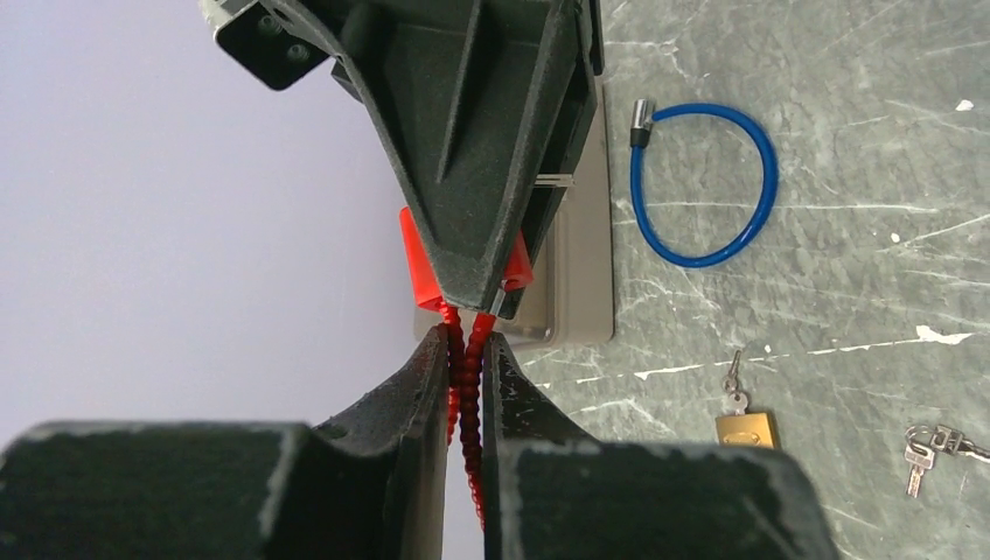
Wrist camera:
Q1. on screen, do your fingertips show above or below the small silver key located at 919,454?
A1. above

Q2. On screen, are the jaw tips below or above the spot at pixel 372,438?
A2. above

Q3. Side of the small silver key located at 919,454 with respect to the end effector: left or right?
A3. right

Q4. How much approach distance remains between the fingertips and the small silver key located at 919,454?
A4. 6.0 cm

